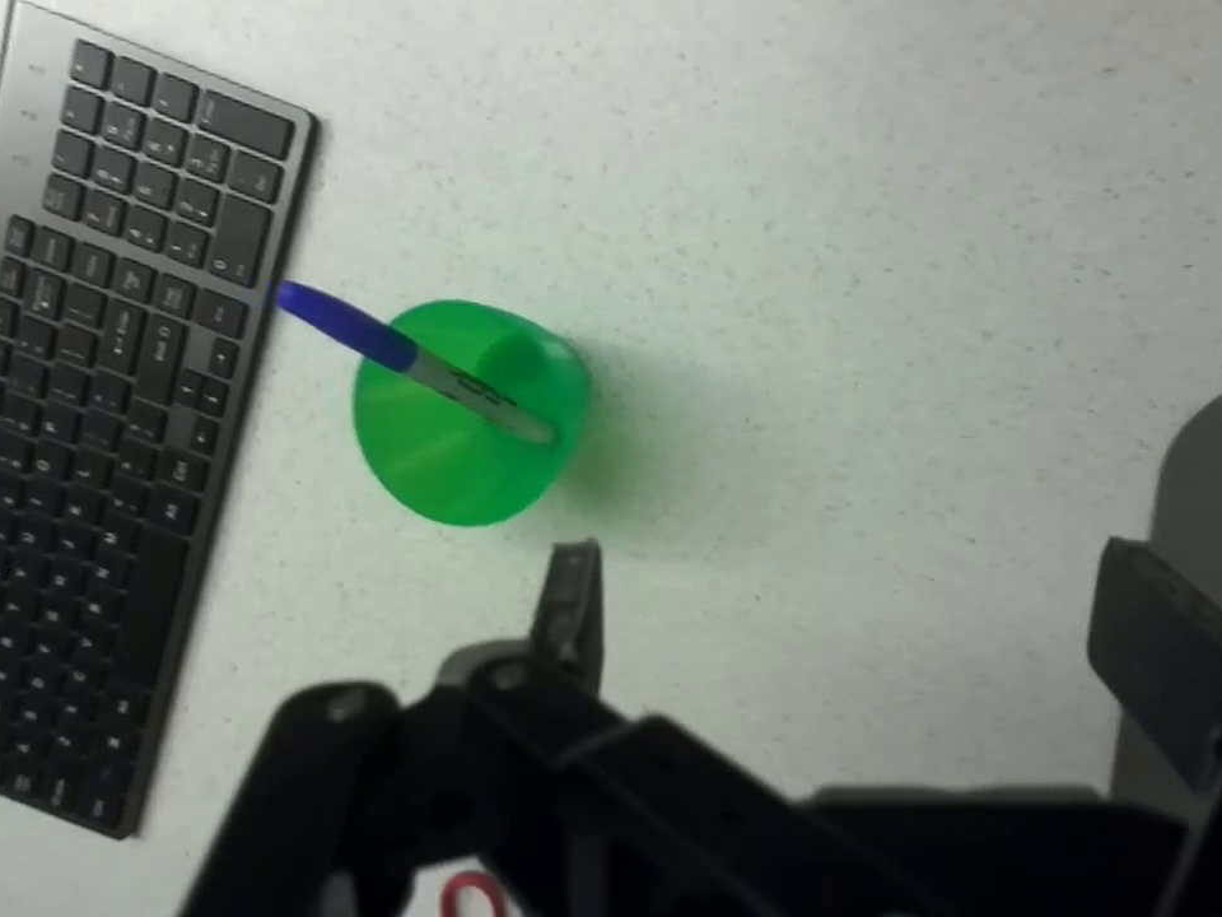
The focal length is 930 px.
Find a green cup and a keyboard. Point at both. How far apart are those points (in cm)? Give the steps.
Green cup: at (458, 469), depth ≈ 33.3 cm
Keyboard: at (141, 167), depth ≈ 39.4 cm
Difference across the image ≈ 19.4 cm
Depth difference = 39.4 − 33.3 = 6.1 cm
Total distance = √(difference across the image² + depth difference²) = √(19.4² + 6.1²) = 20.3 cm
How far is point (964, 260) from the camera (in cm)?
35.5
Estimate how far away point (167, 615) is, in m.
0.44
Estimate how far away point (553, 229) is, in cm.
38.2
